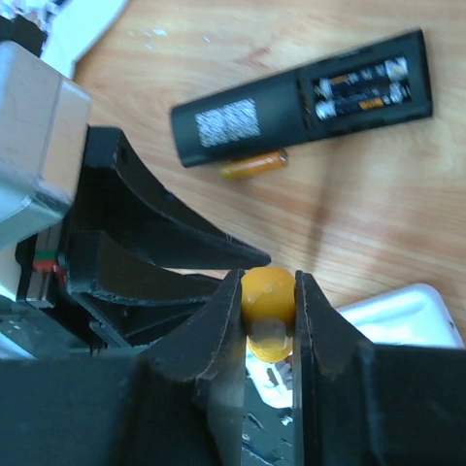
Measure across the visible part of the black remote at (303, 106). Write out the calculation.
Actual span ≈ 3.8 cm
Edges: (292, 68), (314, 141)
Apparent span = sqrt((314 - 292)^2 + (141 - 68)^2) = 76 px
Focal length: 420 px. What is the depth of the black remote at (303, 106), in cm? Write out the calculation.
Depth = focal length * actual span / apparent span = 420 * 3.8 / 76 = 21.0 cm
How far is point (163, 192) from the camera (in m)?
0.192
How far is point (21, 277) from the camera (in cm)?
13.7
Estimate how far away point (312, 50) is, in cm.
21.7
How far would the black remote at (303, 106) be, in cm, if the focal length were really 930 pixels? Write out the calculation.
Depth = focal length * actual span / apparent span = 930 * 3.8 / 76 = 46.5 cm
